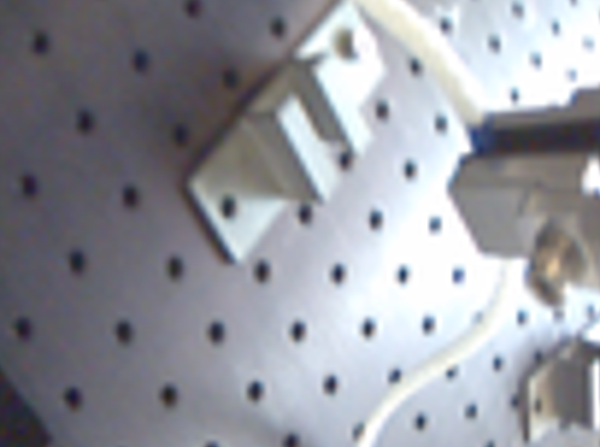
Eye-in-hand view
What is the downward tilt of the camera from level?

58 deg.

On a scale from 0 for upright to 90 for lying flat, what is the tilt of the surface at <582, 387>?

6 deg.

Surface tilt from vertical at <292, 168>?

3 deg.

